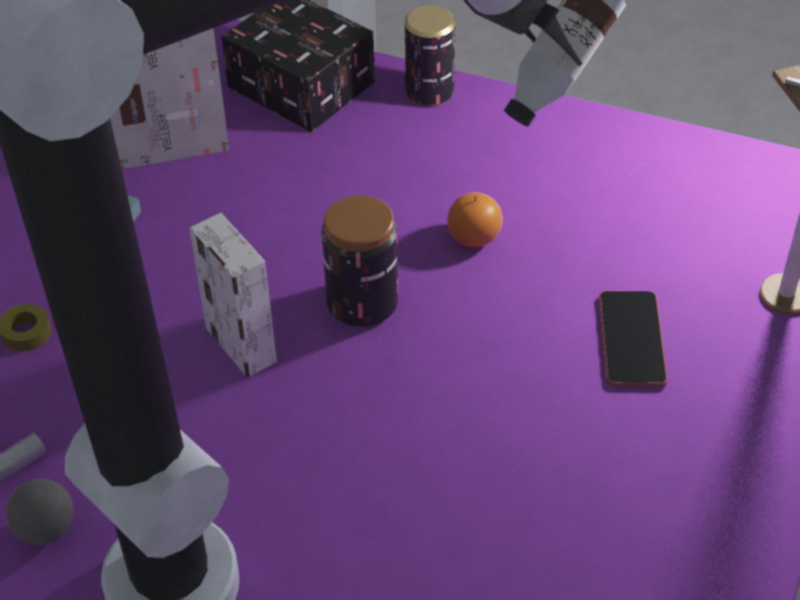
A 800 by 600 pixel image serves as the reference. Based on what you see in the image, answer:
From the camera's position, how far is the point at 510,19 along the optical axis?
1323 mm

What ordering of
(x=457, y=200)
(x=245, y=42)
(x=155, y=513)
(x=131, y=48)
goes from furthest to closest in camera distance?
1. (x=245, y=42)
2. (x=457, y=200)
3. (x=155, y=513)
4. (x=131, y=48)

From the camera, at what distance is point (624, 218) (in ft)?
5.935

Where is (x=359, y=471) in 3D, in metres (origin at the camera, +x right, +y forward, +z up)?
(-0.043, 1.557, -0.183)

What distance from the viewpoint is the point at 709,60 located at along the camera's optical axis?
134.04 inches

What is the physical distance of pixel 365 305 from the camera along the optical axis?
166.0cm

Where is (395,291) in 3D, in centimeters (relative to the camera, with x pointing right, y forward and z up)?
(-0.5, 168.2, 1.0)

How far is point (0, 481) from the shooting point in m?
1.542

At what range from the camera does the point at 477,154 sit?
6.204ft

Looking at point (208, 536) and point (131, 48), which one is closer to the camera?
point (131, 48)

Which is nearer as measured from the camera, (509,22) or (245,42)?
(509,22)

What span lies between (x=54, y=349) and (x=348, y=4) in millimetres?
1641

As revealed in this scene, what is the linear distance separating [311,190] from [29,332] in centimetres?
40.0

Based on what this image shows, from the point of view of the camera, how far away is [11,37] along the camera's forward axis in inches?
34.84

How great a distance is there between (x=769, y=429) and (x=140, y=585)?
27.13 inches

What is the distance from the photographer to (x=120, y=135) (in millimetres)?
1839

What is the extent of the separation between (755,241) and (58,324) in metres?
0.958
